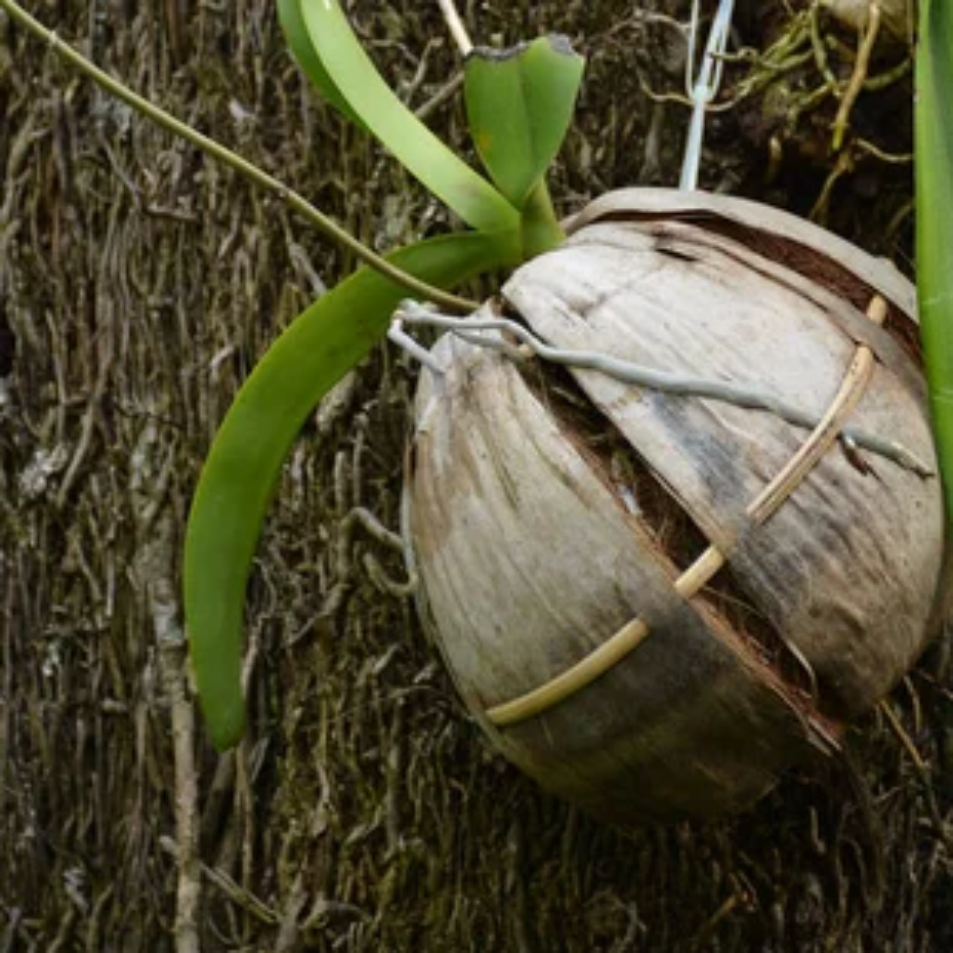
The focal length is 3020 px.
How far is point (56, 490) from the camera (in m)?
1.230
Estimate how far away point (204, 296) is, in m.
1.192
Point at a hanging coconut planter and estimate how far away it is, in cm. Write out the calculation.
Pixel: (680, 505)
Opposite edges: (613, 819), (754, 204)
Apparent span = sqrt((754 - 613)^2 + (819 - 204)^2) = 631 px
Physical span: about 19.4 cm
Depth = focal length * physical span / apparent span = 3020 * 19.4 / 631 = 92.8 cm
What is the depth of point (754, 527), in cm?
91.1
